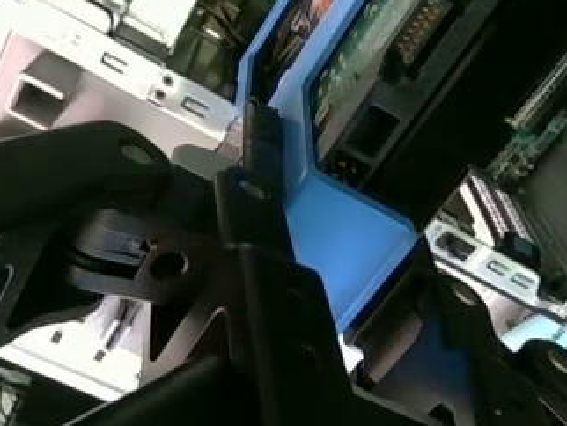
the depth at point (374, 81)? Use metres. Approximately 0.128 metres.
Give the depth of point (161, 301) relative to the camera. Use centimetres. Approximately 10.9 centimetres.
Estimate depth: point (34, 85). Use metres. Approximately 0.425 metres.
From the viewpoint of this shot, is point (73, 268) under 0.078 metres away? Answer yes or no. No.
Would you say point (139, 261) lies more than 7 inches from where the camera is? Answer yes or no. No.
